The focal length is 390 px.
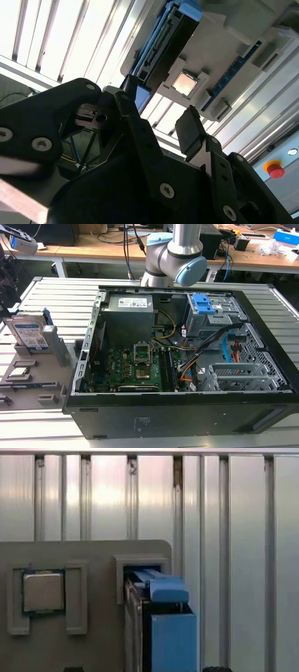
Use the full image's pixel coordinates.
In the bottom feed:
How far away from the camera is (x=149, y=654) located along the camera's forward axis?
179 mm

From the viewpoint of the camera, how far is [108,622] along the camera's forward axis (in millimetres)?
323

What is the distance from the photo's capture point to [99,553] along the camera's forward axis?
321 mm

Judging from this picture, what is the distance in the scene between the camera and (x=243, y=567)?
0.344m

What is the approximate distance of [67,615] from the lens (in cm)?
31.4

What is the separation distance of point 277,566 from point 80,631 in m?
0.179

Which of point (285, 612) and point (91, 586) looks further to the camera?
point (285, 612)

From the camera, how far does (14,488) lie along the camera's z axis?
1.054 ft

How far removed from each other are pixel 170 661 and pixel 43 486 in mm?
210

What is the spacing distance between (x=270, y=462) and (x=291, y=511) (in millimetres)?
47

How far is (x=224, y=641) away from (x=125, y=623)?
95 mm

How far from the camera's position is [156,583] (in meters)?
0.177

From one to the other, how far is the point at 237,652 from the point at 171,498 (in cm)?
14.5

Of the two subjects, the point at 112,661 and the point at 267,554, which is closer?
the point at 112,661

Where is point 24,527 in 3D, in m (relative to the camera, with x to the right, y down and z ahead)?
(-0.107, -0.028, 0.323)

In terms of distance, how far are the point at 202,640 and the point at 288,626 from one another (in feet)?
0.249

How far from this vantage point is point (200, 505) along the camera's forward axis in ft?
1.109

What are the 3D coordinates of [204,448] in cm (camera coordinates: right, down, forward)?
(4.8, -9.7, 33.5)

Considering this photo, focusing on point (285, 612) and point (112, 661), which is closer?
point (112, 661)

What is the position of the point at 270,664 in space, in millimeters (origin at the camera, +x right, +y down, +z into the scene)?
(104, 90, 350)

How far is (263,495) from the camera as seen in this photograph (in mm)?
343
